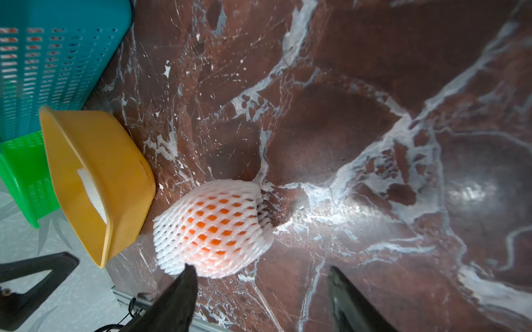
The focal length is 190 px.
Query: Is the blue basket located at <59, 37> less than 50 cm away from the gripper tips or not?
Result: yes
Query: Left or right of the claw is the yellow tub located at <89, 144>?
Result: Pretty sure it's left.
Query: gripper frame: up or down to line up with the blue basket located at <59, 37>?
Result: You'd move up.
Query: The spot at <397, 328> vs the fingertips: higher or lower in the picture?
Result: In the picture, the spot at <397, 328> appears lower than the fingertips.
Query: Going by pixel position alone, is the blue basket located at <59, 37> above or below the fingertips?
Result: The blue basket located at <59, 37> appears above the fingertips in the photo.
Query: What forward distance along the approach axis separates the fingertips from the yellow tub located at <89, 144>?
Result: About 13 cm, forward only.
